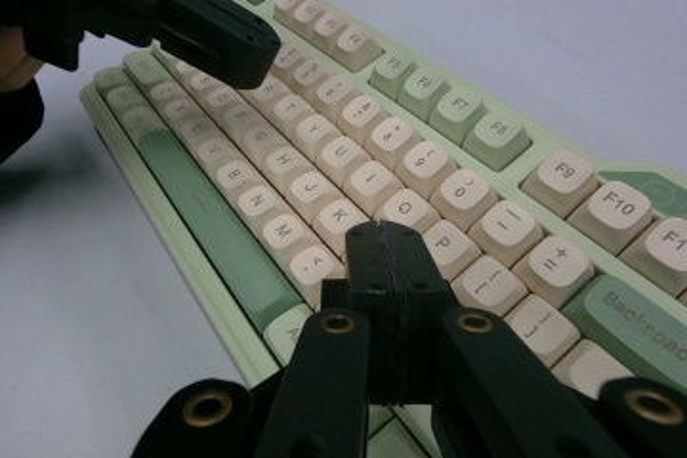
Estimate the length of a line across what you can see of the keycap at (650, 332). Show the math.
Actual span: about 1.8 cm
Opposite edges: (627, 365), (665, 313)
Span in pixels = sqrt((665 - 627)^2 + (365 - 313)^2) = 64 px
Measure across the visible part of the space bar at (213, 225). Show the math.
Actual span: about 1.7 cm
Opposite edges: (195, 240), (232, 212)
Span in pixels = sqrt((232 - 195)^2 + (240 - 212)^2) = 46 px
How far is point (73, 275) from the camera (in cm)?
19.0
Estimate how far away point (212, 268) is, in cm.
15.1
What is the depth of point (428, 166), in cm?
15.3
